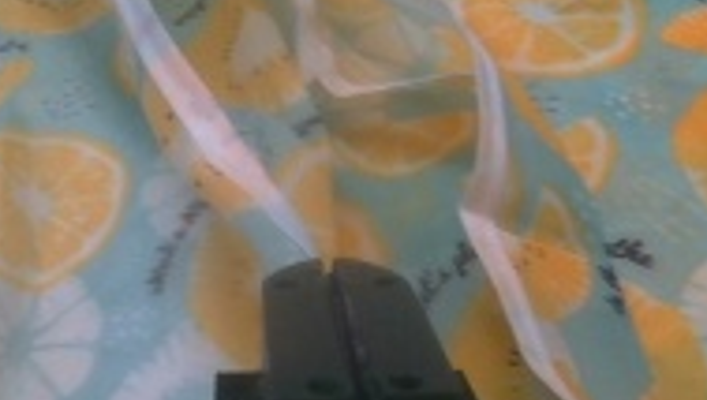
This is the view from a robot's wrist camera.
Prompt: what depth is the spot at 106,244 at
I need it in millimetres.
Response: 187 millimetres

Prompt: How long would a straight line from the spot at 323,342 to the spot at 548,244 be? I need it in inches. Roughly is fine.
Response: 3 inches

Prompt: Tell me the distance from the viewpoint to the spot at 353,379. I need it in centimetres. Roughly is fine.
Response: 8 centimetres

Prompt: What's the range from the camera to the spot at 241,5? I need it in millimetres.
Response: 184 millimetres

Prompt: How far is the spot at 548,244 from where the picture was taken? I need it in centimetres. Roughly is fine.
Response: 15 centimetres

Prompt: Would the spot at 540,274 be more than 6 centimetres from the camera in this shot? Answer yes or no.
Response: yes

